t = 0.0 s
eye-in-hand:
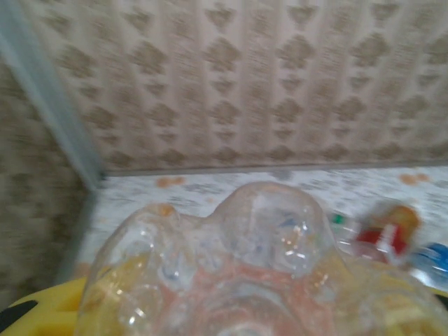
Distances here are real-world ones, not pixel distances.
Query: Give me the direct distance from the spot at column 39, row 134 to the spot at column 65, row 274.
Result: The distance is about 291 millimetres.
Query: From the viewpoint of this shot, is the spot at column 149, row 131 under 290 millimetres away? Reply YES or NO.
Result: NO
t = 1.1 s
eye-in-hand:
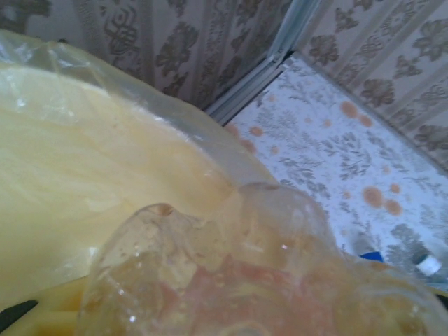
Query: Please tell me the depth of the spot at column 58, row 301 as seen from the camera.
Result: The camera is 63 millimetres from the spot at column 58, row 301.
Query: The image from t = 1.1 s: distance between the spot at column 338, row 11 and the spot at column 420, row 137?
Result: It's about 302 millimetres.
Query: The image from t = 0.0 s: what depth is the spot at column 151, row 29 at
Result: Somewhere near 485 millimetres.
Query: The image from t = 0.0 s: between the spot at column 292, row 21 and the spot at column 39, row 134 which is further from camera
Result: That would be the spot at column 39, row 134.
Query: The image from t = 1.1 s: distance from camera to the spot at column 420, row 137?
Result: That's 555 millimetres.
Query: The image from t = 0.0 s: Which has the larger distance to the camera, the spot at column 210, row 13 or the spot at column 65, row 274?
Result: The spot at column 65, row 274 is deeper.
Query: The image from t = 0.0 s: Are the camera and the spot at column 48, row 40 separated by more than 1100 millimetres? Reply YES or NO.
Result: NO
